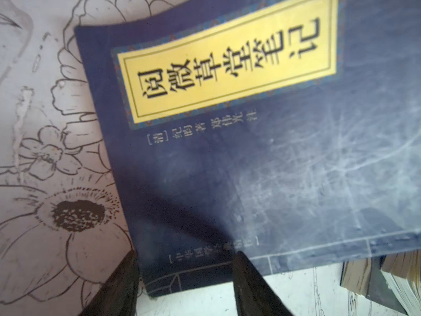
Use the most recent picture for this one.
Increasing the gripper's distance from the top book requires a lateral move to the left.
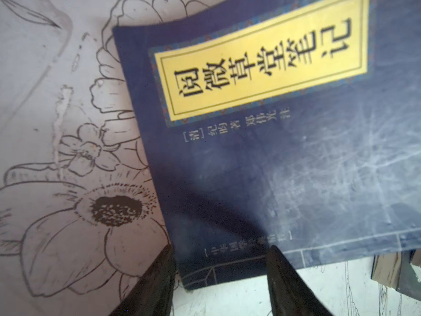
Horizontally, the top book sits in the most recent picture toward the right.
